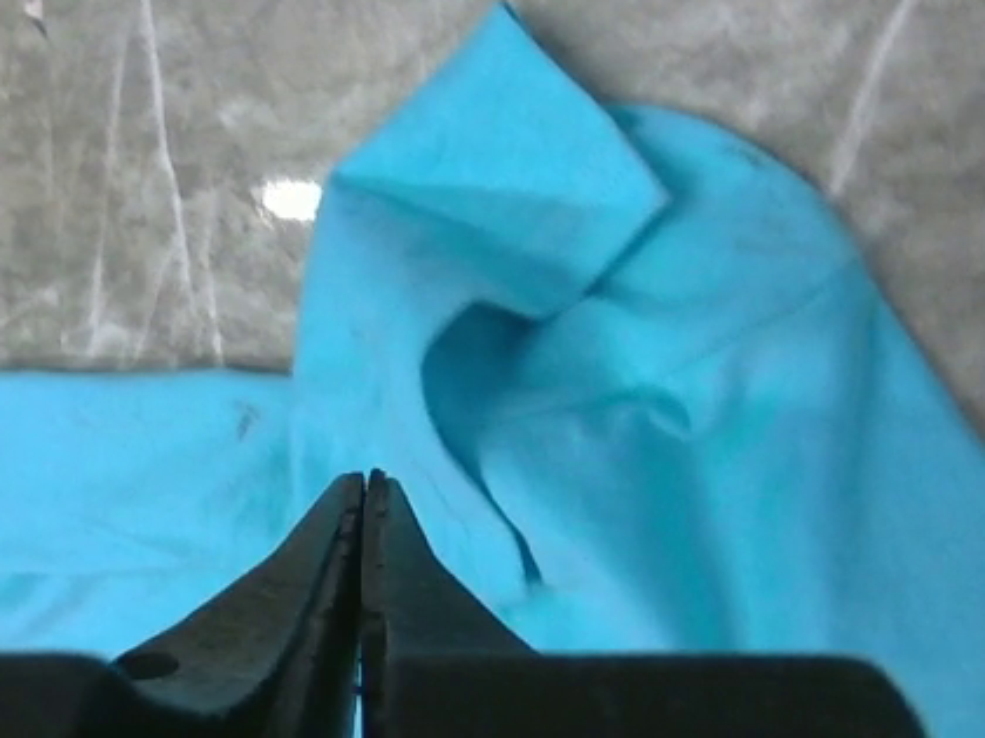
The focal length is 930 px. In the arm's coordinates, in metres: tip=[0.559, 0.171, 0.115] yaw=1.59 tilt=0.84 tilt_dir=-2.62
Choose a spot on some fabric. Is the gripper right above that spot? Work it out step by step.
Fabric: pixel (648, 399)
Spot straight below the gripper: (527, 417)
Offset right in the picture ~ 0.024 m
Offset up in the picture ~ 0.004 m
Picture right, in the arm's axes = (cos(yaw), sin(yaw)) = (cos(1.59), sin(1.59)) = (-0.019, 1.000)
Picture up, in the arm's axes = (-sin(yaw), cos(yaw)) = (-1.000, -0.019)
Move = offset right * picture right + offset up * picture up = 0.024 * (-0.019, 1.000) + 0.004 * (-1.000, -0.019) = (-0.004, 0.024) m
New position = tip + move = (0.559, 0.171) + (-0.004, 0.024) = (0.555, 0.195) m
Distance to move = sqrt((-0.004)**2 + 0.024**2) = 0.024 m
Lined up (within 0.02 m)? 0.024 >= 0.02, so no
